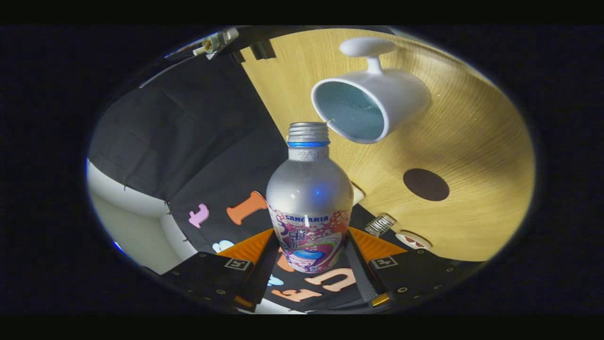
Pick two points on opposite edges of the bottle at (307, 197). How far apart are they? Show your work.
Actual size ≈ 5.8 cm
Opposite edges: (266, 197), (353, 197)
Size in the image = 353 - 266 = 87 px
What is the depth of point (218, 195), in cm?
74.7
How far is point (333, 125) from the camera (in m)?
0.127
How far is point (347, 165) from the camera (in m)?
0.405
